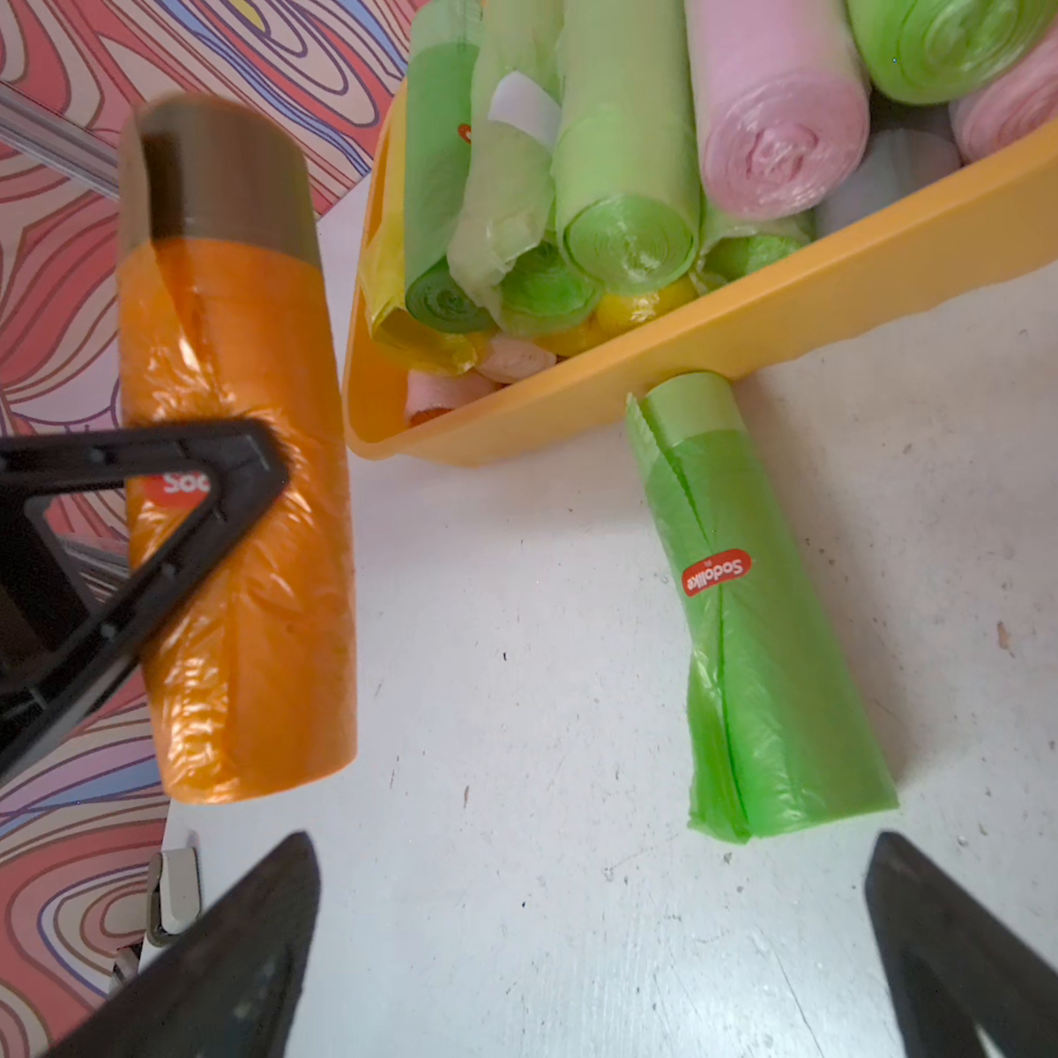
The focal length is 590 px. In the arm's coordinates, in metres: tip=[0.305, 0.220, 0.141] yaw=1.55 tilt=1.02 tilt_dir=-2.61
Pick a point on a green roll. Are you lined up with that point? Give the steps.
Green roll: at (793, 769)
Where the gripper would land if lowered vertically: (810, 825)
Offset right in the picture ~ -0.003 m
Offset up in the picture ~ 0.014 m
Picture right, in the arm's axes = (cos(yaw), sin(yaw)) = (cos(1.55), sin(1.55)) = (0.021, 1.000)
Picture up, in the arm's axes = (-sin(yaw), cos(yaw)) = (-1.000, 0.021)
Move = offset right * picture right + offset up * picture up = -0.003 * (0.021, 1.000) + 0.014 * (-1.000, 0.021) = (-0.014, -0.003) m
Target = tip + move = (0.305, 0.220) + (-0.014, -0.003) = (0.291, 0.217) m
Distance to move = sqrt((-0.014)**2 + (-0.003)**2) = 0.014 m
Lined up (within 0.02 m)? 0.014 < 0.02, so yes
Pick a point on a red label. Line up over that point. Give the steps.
Red label: at (728, 563)
Where the gripper would land if lowered vertically: (810, 825)
Offset right in the picture ~ -0.019 m
Offset up in the picture ~ 0.073 m
Picture right, in the arm's axes = (cos(yaw), sin(yaw)) = (cos(1.55), sin(1.55)) = (0.021, 1.000)
Picture up, in the arm's axes = (-sin(yaw), cos(yaw)) = (-1.000, 0.021)
Move = offset right * picture right + offset up * picture up = -0.019 * (0.021, 1.000) + 0.073 * (-1.000, 0.021) = (-0.073, -0.017) m
Target = tip + move = (0.305, 0.220) + (-0.073, -0.017) = (0.232, 0.203) m
Distance to move = sqrt((-0.073)**2 + (-0.017)**2) = 0.075 m
Lined up already (within 0.02 m)? 0.075 >= 0.02, so no
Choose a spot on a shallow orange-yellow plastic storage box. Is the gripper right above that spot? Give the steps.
Shallow orange-yellow plastic storage box: at (999, 218)
Where the gripper would land if lowered vertically: (810, 825)
Offset right in the picture ~ 0.071 m
Offset up in the picture ~ 0.134 m
Picture right, in the arm's axes = (cos(yaw), sin(yaw)) = (cos(1.55), sin(1.55)) = (0.021, 1.000)
Picture up, in the arm's axes = (-sin(yaw), cos(yaw)) = (-1.000, 0.021)
Move = offset right * picture right + offset up * picture up = 0.071 * (0.021, 1.000) + 0.134 * (-1.000, 0.021) = (-0.133, 0.074) m
Target = tip + move = (0.305, 0.220) + (-0.133, 0.074) = (0.172, 0.294) m
Distance to move = sqrt((-0.133)**2 + 0.074**2) = 0.152 m
Lined up (within 0.02 m)? 0.152 >= 0.02, so no
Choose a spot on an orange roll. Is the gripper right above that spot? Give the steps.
Orange roll: at (223, 292)
Where the gripper would land if lowered vertically: (810, 825)
Offset right in the picture ~ -0.070 m
Offset up in the picture ~ 0.110 m
Picture right, in the arm's axes = (cos(yaw), sin(yaw)) = (cos(1.55), sin(1.55)) = (0.021, 1.000)
Picture up, in the arm's axes = (-sin(yaw), cos(yaw)) = (-1.000, 0.021)
Move = offset right * picture right + offset up * picture up = -0.070 * (0.021, 1.000) + 0.110 * (-1.000, 0.021) = (-0.111, -0.068) m
Target = tip + move = (0.305, 0.220) + (-0.111, -0.068) = (0.194, 0.152) m
Distance to move = sqrt((-0.111)**2 + (-0.068)**2) = 0.130 m
Lined up (within 0.02 m)? 0.130 >= 0.02, so no
